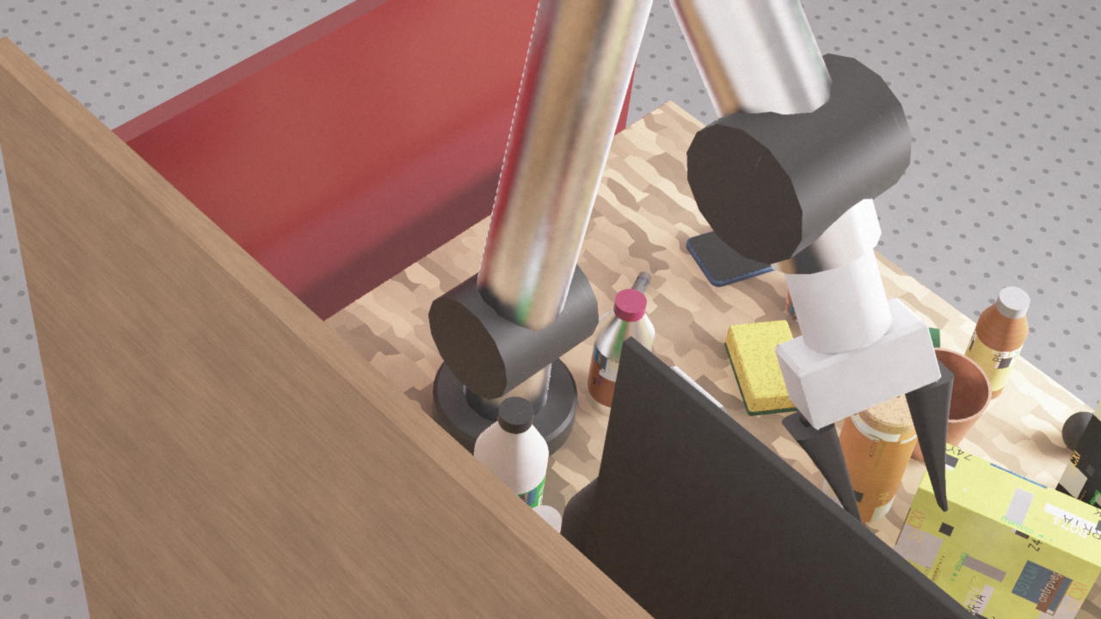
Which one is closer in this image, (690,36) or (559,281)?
(690,36)

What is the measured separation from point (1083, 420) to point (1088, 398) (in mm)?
1243

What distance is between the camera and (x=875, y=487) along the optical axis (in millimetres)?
1708

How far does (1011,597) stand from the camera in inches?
61.96

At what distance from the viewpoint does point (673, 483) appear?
1258 millimetres

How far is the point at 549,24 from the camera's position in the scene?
1363 mm

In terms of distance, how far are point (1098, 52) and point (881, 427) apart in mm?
2163

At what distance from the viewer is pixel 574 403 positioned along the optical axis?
1.78 meters

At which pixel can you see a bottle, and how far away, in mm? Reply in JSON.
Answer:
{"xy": [611, 342], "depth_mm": 1740}

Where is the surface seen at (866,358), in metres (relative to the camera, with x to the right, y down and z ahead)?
(0.226, 0.035, 1.323)

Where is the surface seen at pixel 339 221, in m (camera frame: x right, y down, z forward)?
(-0.216, -0.090, 1.899)

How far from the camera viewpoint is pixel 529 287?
1.59 m

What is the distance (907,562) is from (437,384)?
2.420ft

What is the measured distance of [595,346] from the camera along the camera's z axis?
1764 millimetres

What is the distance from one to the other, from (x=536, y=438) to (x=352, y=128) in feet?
1.34

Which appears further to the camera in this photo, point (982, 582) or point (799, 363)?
point (982, 582)

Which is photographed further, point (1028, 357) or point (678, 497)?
point (1028, 357)

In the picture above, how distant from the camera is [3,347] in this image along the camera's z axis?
287.6 centimetres
